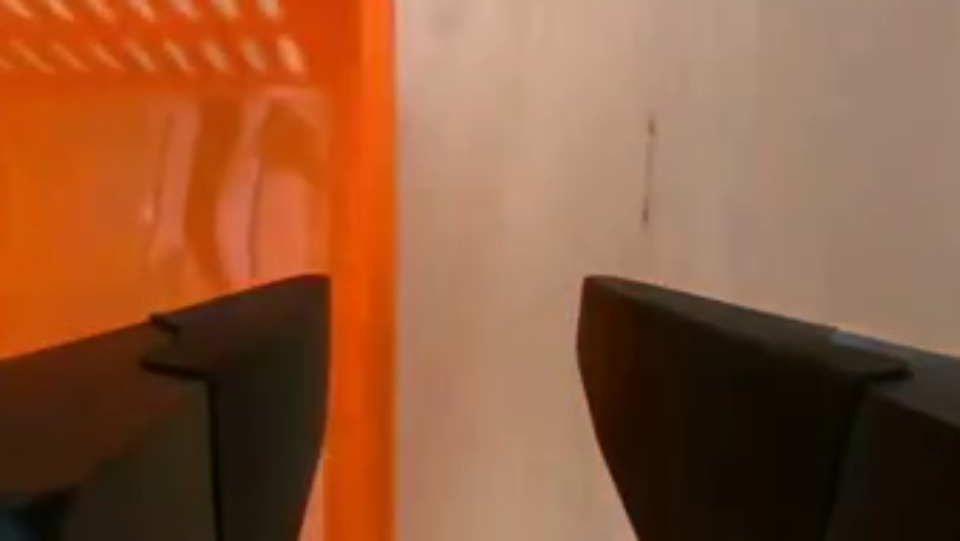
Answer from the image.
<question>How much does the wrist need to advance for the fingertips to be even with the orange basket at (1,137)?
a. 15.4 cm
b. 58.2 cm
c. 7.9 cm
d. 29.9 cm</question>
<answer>c</answer>
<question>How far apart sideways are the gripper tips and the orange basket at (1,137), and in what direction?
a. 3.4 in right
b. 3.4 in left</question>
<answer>b</answer>
